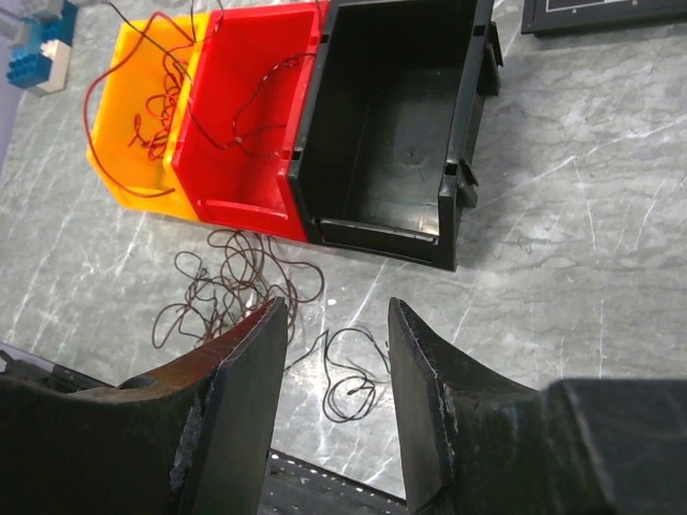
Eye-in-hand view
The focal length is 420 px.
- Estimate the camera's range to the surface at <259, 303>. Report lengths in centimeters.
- Roughly 39.1 centimeters.
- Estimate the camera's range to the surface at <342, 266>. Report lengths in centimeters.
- Roughly 36.0 centimeters.
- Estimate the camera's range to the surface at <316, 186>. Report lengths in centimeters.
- Roughly 31.8 centimeters.
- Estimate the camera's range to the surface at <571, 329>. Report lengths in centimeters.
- Roughly 28.1 centimeters.
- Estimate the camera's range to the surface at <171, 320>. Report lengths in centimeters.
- Roughly 43.6 centimeters.
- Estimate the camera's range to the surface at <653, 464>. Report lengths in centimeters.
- Roughly 3.0 centimeters.
